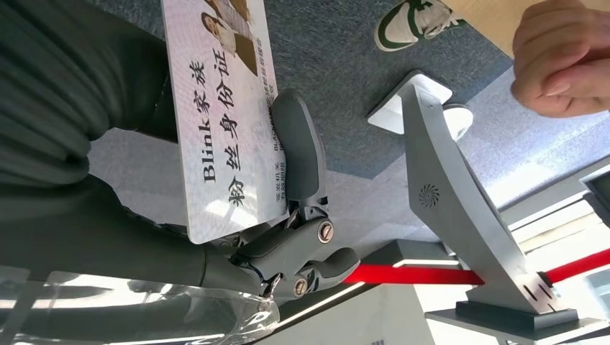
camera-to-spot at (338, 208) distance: 2.33 metres
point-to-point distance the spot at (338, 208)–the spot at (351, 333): 1.65 metres
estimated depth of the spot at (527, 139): 2.02 metres
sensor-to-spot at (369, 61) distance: 1.25 metres
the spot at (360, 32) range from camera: 1.14 metres
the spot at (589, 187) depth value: 2.70 metres
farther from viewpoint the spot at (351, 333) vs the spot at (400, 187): the spot at (351, 333)
